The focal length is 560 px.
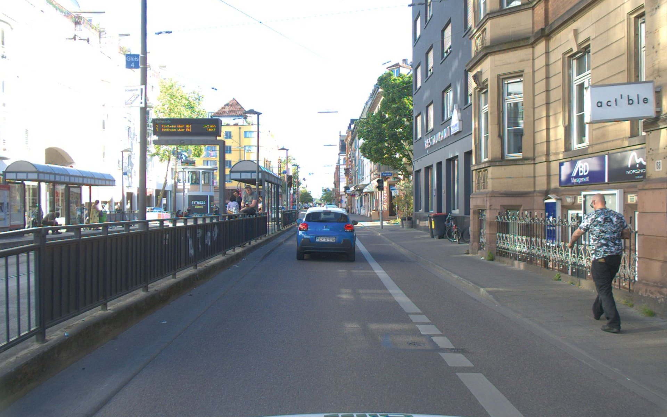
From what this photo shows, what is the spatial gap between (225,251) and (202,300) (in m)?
5.28

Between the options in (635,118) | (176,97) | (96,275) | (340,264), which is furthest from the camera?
(176,97)

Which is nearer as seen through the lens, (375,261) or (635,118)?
(635,118)

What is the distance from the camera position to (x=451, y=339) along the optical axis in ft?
22.8

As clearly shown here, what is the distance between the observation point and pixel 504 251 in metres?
14.9

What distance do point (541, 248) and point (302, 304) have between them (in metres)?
6.10

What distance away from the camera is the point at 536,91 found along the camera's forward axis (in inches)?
576

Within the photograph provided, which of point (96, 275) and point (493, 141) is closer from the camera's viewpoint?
point (96, 275)

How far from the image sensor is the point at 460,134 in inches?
896

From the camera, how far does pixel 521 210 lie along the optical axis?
1487 cm

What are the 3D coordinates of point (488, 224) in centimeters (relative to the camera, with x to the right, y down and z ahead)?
(411, 50, 1547)

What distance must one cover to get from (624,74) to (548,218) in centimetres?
305

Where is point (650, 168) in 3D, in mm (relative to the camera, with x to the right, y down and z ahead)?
(4608, -516, 8293)

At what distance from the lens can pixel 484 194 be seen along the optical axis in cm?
1589

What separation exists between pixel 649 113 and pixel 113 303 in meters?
7.52

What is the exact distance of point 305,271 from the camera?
1289cm

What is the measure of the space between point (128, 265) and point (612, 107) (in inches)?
271

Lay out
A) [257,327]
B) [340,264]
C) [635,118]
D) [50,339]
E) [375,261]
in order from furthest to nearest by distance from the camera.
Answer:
[375,261]
[340,264]
[635,118]
[257,327]
[50,339]

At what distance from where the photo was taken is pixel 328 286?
36.0 ft

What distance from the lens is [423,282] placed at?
11.8 m

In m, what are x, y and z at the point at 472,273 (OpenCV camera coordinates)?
(2.95, 1.44, 12.33)

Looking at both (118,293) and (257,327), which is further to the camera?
(257,327)

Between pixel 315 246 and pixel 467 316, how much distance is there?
24.3ft
